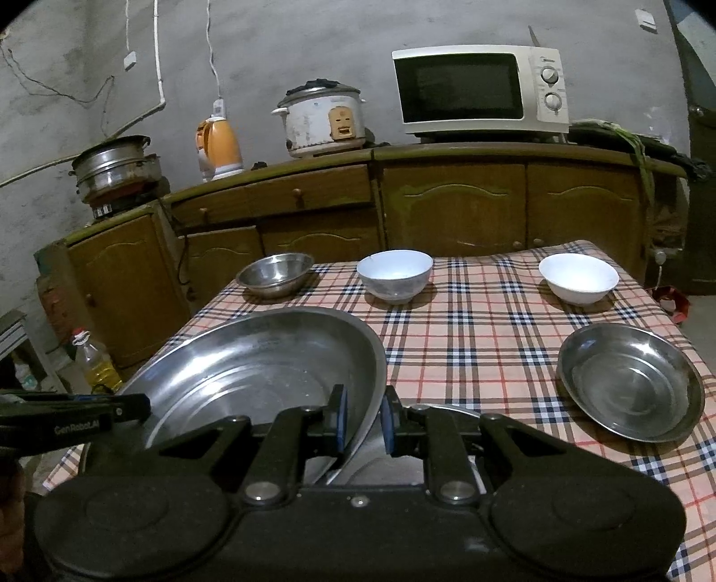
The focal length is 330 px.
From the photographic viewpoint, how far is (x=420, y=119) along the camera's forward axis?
2.519ft

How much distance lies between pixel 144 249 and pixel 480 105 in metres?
1.174

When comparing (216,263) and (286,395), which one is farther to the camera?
(216,263)

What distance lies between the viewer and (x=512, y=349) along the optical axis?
16.50 inches

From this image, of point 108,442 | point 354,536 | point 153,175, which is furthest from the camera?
point 153,175

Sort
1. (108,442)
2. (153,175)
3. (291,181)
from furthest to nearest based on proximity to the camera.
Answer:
(153,175) > (291,181) > (108,442)

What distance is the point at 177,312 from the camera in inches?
45.73

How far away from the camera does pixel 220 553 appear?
3.9 cm

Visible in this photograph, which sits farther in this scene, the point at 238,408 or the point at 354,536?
the point at 238,408

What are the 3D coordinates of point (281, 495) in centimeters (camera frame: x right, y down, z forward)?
(-1.4, 3.4, 5.4)

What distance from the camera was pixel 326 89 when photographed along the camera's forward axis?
85.8cm

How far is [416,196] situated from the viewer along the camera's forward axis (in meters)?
0.806

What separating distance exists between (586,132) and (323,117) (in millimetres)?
792

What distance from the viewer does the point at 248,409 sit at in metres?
0.201

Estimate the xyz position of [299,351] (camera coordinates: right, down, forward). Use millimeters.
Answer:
(-41, 26, 225)

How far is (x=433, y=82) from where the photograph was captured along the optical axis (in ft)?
2.319

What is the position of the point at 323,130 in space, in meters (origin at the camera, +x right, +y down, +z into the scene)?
(-0.111, -0.561, 0.912)

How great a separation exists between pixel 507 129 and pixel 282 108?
694 mm

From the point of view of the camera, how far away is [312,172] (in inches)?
32.39

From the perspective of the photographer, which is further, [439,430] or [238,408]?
[238,408]

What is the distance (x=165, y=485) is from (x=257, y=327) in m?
0.195

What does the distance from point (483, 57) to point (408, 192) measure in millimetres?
440

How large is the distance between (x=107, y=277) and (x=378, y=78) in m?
1.275
